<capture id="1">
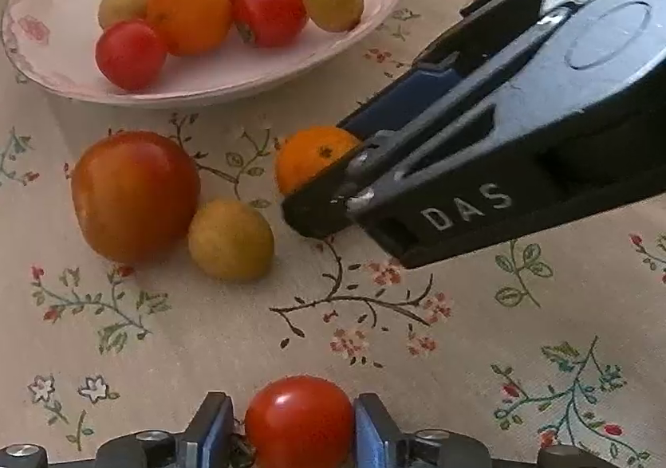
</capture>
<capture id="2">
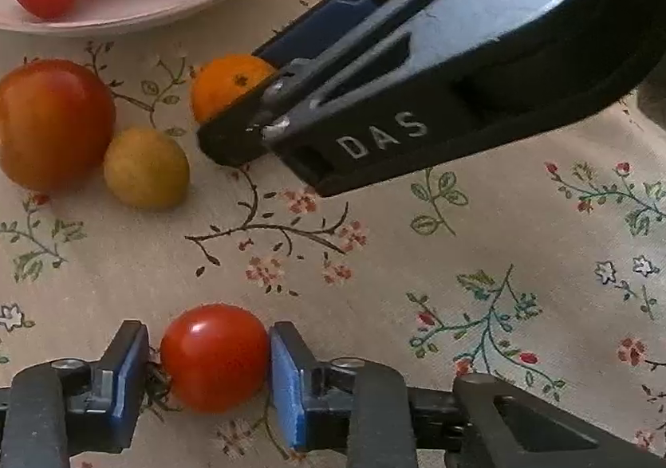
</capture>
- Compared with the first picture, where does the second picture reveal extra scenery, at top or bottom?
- bottom
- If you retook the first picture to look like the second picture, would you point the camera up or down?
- down
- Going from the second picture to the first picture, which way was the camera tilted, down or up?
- up
